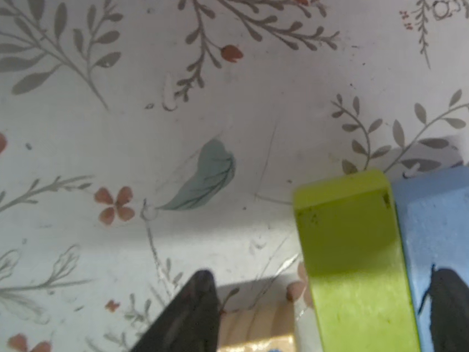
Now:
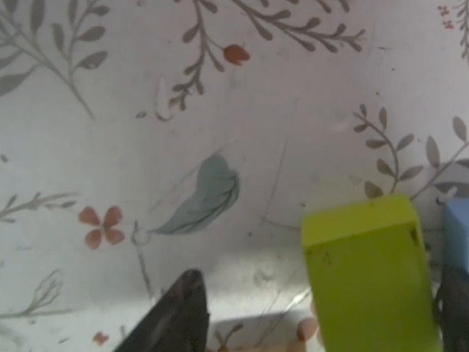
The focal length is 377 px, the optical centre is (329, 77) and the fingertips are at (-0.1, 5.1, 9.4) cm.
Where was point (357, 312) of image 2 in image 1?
[338, 268]
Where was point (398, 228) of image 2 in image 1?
[375, 200]
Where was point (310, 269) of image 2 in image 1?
[299, 238]
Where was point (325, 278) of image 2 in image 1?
[313, 243]
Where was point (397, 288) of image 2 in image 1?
[372, 247]
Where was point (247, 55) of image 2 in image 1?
[241, 54]
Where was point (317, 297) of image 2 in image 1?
[304, 256]
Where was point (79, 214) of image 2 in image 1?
[95, 194]
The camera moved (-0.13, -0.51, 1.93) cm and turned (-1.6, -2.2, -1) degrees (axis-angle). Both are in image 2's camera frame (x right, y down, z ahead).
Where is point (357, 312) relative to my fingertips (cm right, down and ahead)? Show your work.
In image 1: (338, 268)
Lens distortion: small
With the camera's turn undone = (338, 268) rotated by (1.6, 2.2, 1) degrees = (349, 255)
Disparity in y = 255 - 312 = -57 px
Pixels from centre = 255 - 77 = 178 px
Depth = (focal length * move down - pixels from centre * move ahead) / disparity = (377 * (-0.51) - 178 * 1.93) / (-57) = (-192.27 - 343.54) / (-57) = -535.81 / (-57) = 9.4 cm
Right of the camera ≈ 0.7 cm
Down from the camera ≈ 5.5 cm
Offset = (right, down, depth) - fingertips = (0.7, 5.5, 9.4) - (-0.1, 5.1, 9.4) = (0.8, 0.4, 0.0) cm
Between the fingers? yes
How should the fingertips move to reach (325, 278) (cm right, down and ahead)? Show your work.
In image 1: (313, 243)
Lens distortion: small
With the camera's turn undone = (313, 243) rotated by (1.6, 2.2, 1) degrees = (325, 230)
Disparity in y = 230 - 278 = -48 px
Pixels from centre = 230 - 77 = 153 px
Depth = (focal length * move down - pixels from centre * move ahead) / disparity = (377 * (-0.51) - 153 * 1.93) / (-48) = (-192.27 - 295.29) / (-48) = -487.56 / (-48) = 10.2 cm
Right of the camera ≈ -0.1 cm
Down from the camera ≈ 5.2 cm
Offset = (right, down, depth) - fingertips = (-0.1, 5.2, 10.2) - (-0.1, 5.1, 9.4) = (0.0, 0.1, 0.8) cm
Between the fingers? maybe
